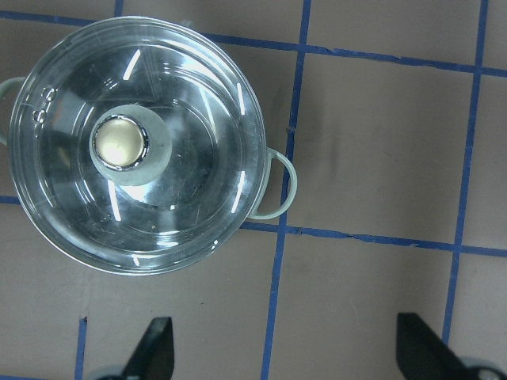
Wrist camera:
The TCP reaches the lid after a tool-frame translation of 4 inches left, 3 inches up and 5 inches forward.
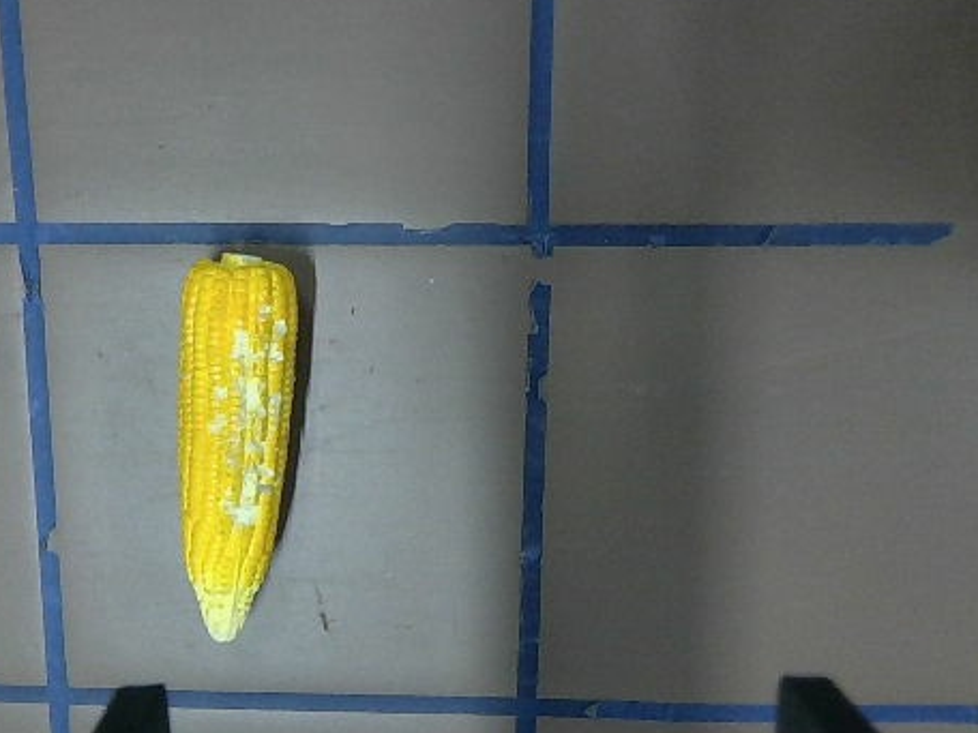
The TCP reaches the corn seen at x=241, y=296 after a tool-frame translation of 3 inches left, 2 inches up and 11 inches forward.
